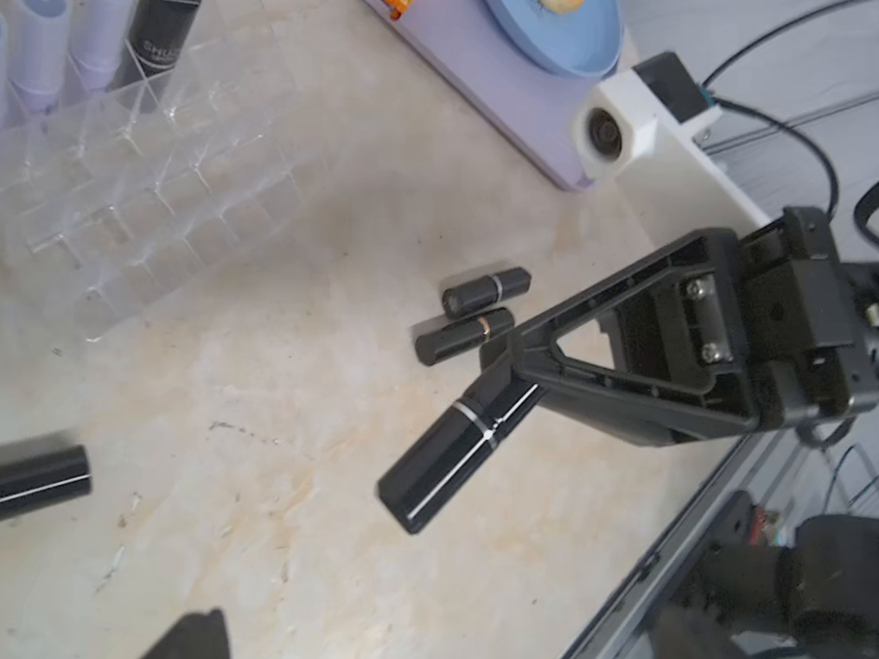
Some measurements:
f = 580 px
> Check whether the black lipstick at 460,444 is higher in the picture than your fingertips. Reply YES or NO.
YES
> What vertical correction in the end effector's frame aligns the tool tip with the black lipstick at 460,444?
down 1.4 inches
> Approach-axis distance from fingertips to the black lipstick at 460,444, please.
3.2 inches
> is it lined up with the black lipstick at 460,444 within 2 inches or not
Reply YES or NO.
YES
